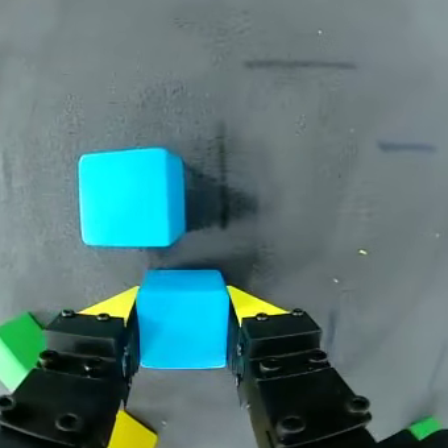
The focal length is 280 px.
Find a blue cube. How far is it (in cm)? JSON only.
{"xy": [129, 189], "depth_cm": 8.3}
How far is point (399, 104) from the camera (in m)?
0.097
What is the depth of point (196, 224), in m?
0.110
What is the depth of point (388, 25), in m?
0.097
